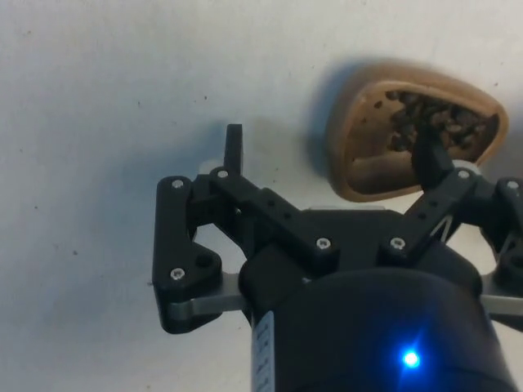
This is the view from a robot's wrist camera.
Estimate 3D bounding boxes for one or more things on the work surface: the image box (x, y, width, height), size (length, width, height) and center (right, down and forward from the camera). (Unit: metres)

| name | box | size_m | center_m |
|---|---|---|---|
| brown bowl | [326, 63, 182, 139] | [0.091, 0.066, 0.026] | [0.079, -0.036, 0.261] |

